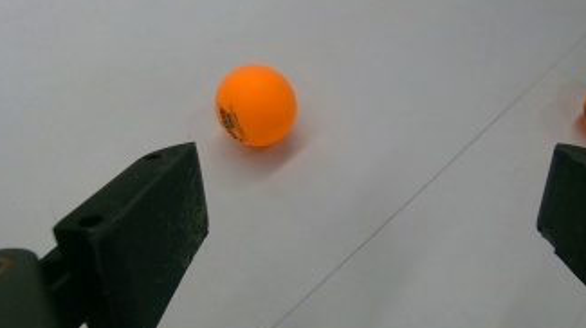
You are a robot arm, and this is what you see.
Query: Does the width of the printed ball seen at (255, 105) exceed 6 cm?
Result: nope
